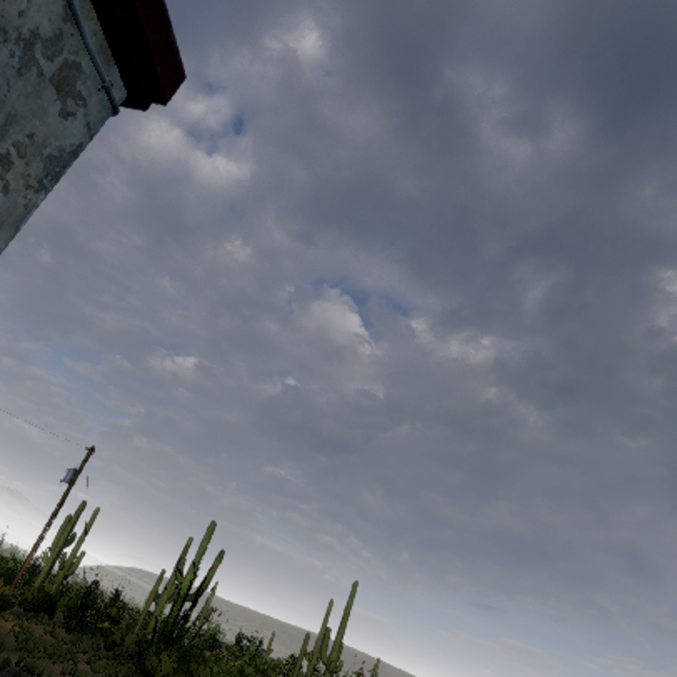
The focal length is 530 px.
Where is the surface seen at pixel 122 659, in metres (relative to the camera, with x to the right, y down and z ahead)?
(-10.14, 15.02, 23.12)

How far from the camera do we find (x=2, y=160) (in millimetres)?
1500

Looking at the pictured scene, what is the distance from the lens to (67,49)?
165 cm

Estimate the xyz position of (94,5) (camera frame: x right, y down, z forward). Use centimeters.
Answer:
(-77, -103, 171)

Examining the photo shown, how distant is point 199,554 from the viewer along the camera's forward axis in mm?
27390

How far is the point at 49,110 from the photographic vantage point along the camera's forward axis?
5.33 ft

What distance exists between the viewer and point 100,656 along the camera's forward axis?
846 inches

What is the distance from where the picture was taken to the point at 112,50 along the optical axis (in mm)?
1823

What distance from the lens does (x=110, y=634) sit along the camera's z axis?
935 inches

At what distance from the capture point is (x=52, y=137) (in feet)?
5.44

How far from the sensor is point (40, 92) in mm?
1582

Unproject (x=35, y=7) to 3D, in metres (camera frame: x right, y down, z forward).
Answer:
(-0.85, -0.91, 1.51)
